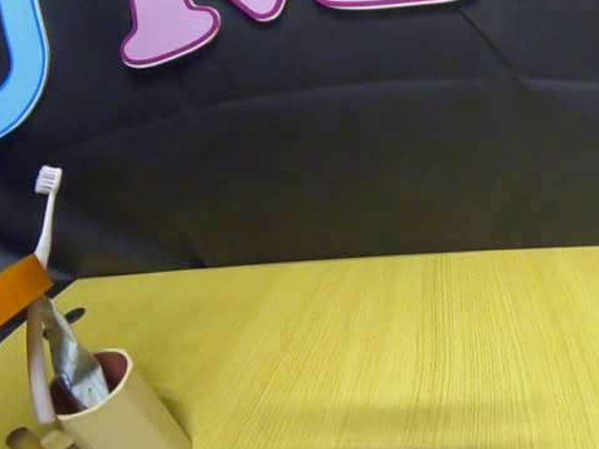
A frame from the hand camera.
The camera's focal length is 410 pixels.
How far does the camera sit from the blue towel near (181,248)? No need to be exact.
Not visible

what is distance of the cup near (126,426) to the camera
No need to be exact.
~0.21 m

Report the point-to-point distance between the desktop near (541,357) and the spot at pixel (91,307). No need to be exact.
~0.62 m

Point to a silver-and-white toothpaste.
(73,362)

